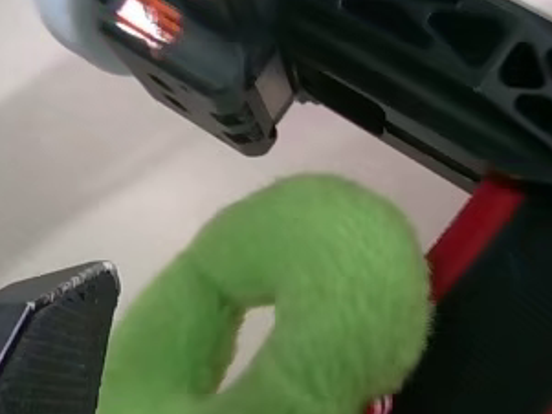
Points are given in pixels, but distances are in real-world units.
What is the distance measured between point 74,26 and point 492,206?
0.089 metres

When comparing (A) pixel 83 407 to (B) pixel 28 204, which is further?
(B) pixel 28 204

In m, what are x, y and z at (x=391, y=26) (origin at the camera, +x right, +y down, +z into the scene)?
(0.021, -0.033, 0.133)

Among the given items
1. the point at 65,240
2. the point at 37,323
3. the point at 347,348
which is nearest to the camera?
the point at 37,323

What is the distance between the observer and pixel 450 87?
12.8 cm

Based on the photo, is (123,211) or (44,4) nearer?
(44,4)

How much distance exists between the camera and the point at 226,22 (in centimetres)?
13.2

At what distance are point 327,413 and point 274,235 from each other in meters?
0.035

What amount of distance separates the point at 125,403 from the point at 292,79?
7.2 centimetres

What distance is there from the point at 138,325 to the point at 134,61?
0.174ft

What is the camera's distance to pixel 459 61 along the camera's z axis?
0.420 ft

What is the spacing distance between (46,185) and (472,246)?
15.9cm

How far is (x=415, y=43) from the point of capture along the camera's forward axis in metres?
0.131

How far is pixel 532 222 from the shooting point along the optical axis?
5.16 inches

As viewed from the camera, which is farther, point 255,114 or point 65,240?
point 65,240

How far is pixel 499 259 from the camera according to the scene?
132mm

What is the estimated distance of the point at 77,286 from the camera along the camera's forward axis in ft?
0.290

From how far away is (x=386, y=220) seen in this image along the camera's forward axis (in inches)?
5.05

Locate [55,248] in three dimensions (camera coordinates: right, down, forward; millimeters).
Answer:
(-71, 13, 228)

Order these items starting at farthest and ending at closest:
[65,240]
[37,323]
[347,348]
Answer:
[65,240], [347,348], [37,323]

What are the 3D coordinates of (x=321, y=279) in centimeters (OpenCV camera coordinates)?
(0.8, 1.2, 12.3)

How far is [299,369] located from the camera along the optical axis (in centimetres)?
11.8
